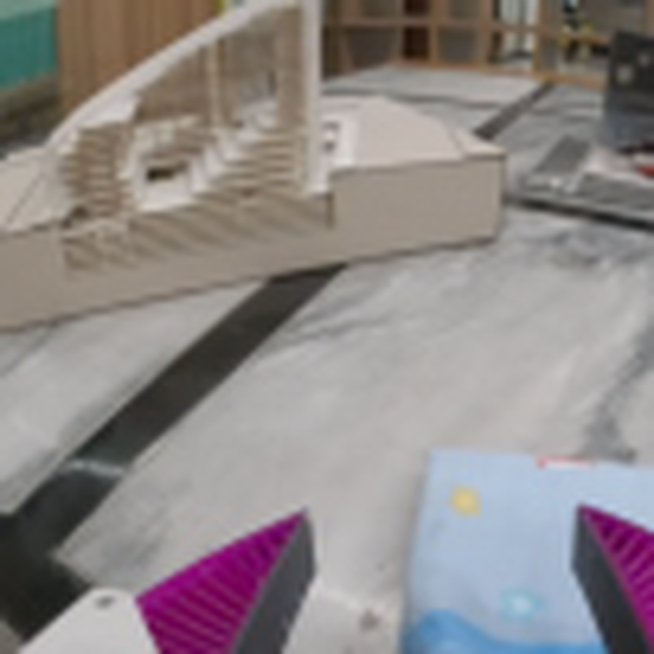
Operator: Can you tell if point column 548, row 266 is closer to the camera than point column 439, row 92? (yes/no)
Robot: Yes.
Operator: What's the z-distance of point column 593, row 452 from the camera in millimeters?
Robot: 286 mm.
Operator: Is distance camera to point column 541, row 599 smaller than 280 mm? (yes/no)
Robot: Yes.
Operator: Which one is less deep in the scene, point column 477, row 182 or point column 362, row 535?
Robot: Point column 362, row 535.
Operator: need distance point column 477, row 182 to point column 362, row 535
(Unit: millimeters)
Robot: 347 mm.
